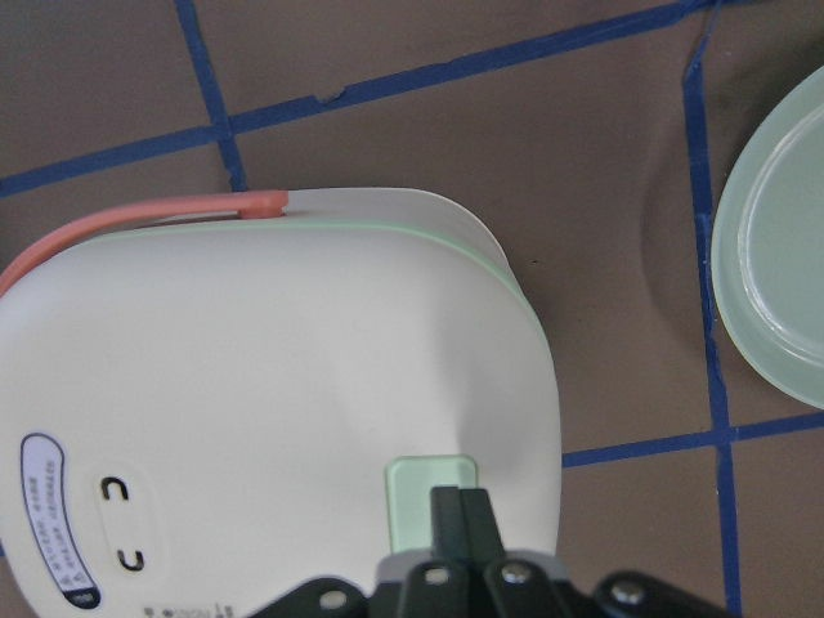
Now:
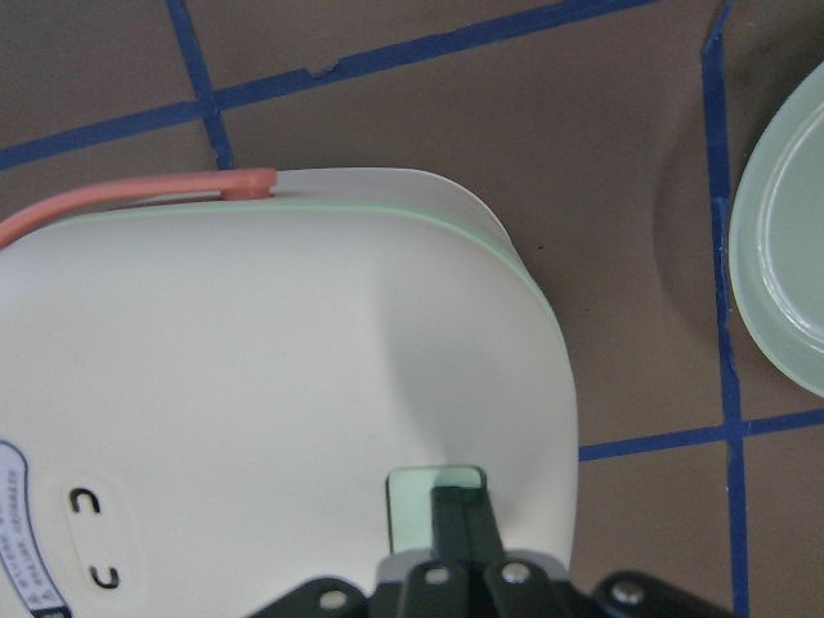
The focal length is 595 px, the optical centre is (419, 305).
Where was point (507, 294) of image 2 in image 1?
[498, 302]
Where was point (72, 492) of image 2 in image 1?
[103, 481]
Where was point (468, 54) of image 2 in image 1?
[464, 82]
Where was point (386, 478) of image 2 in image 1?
[387, 466]
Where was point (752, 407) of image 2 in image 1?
[739, 413]
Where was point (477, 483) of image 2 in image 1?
[472, 474]
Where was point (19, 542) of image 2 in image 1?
[54, 528]
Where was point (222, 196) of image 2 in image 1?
[239, 215]
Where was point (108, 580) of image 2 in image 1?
[134, 562]
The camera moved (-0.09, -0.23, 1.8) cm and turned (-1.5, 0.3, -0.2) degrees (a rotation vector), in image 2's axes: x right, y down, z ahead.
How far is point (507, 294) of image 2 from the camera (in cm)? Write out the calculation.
Match in image 1: (498, 302)
Lens distortion: small
Corrected for the turn = (498, 302) rotated by (1.5, -0.3, 0.2) degrees = (495, 287)
Disparity in x = 495 - 507 = -12 px
Pixels from centre = 495 - 419 = 76 px
Depth = (focal length × move right - pixels from centre × move ahead) / disparity = (595 × (-0.09) - 76 × 1.8) / (-12) = (-53.55 - 136.8) / (-12) = -190.35 / (-12) = 15.9 cm
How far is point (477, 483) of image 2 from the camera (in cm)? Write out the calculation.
Match in image 1: (472, 474)
Lens distortion: small
Corrected for the turn = (472, 474) rotated by (1.5, -0.3, 0.2) degrees = (468, 457)
Disparity in y = 457 - 483 = -26 px
Pixels from centre = 457 - 305 = 152 px
Depth = (focal length × move down - pixels from centre × move ahead) / disparity = (595 × (-0.23) - 152 × 1.8) / (-26) = (-136.85 - 273.6) / (-26) = -410.45 / (-26) = 15.8 cm
